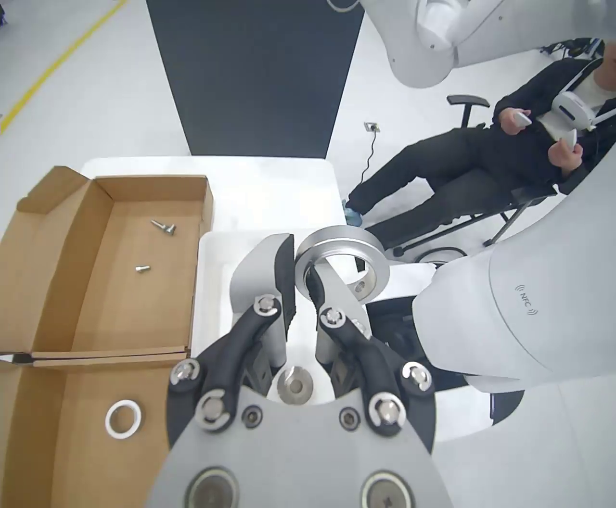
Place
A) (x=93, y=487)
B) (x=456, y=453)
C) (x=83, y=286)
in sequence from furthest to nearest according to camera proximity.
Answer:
(x=456, y=453), (x=83, y=286), (x=93, y=487)

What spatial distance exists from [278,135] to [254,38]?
1.363 ft

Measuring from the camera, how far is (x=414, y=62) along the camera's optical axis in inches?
13.78

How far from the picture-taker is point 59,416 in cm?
29.6

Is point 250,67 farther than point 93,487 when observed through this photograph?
Yes

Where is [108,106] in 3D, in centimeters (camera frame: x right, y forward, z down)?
(-148.4, 165.4, -116.8)

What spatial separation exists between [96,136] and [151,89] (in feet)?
2.222

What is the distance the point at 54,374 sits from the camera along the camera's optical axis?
30.5 cm

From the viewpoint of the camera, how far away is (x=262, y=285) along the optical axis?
91mm

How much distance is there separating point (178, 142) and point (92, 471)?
180.8 cm

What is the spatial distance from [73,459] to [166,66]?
46.25 inches

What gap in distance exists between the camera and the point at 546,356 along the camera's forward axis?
0.859 feet

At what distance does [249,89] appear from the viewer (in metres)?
0.940

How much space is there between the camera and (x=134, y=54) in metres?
2.048

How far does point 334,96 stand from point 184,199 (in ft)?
2.933

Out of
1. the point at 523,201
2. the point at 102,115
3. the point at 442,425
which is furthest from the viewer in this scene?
the point at 102,115

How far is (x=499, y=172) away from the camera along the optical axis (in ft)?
2.984

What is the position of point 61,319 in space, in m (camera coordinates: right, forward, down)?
(-0.367, 0.330, 0.095)

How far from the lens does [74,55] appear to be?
1931 mm

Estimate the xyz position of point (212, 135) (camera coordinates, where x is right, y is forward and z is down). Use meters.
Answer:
(-0.433, 1.117, -0.603)

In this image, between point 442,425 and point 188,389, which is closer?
point 188,389

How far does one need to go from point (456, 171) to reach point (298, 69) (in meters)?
0.823

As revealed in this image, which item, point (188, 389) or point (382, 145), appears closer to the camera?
point (188, 389)
